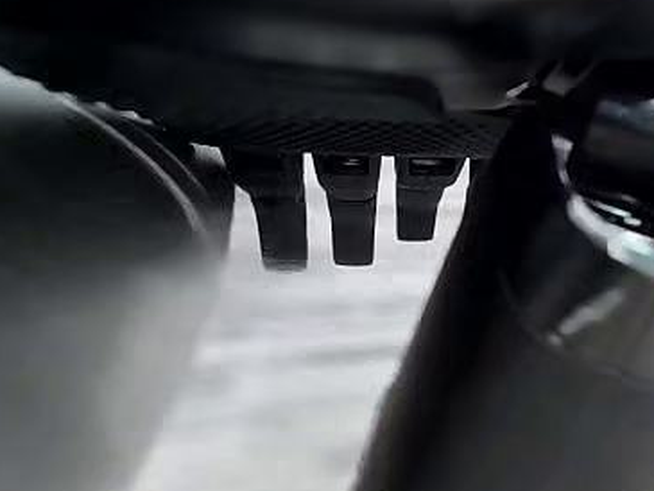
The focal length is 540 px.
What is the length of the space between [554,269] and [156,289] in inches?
3.02

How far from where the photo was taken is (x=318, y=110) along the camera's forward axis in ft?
0.22

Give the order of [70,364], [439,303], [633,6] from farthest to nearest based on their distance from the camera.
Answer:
[70,364] > [439,303] > [633,6]

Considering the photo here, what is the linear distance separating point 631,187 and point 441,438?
39 millimetres

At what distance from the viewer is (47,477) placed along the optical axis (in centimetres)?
10.8

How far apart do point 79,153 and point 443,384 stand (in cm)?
6.6

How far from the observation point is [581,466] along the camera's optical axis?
0.06 m

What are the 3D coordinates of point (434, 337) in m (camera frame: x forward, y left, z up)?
(0.072, -0.015, -0.013)

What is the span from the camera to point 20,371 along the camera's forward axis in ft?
0.32

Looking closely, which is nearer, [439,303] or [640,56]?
[640,56]

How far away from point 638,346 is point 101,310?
86mm

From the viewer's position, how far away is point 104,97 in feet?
0.23

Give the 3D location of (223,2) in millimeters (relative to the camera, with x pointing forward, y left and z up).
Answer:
(52, 9, 22)

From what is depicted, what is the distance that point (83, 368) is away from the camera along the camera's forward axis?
0.340ft

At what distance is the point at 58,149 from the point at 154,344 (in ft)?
0.14

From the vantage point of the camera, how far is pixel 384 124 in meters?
0.08

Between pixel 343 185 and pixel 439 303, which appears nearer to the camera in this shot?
pixel 439 303

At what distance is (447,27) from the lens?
2.01 inches

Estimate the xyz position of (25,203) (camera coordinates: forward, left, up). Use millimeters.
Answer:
(90, 44, 6)

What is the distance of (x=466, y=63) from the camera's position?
5.5 cm

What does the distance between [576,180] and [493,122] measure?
2.3cm

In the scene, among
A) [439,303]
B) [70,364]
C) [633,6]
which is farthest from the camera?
[70,364]
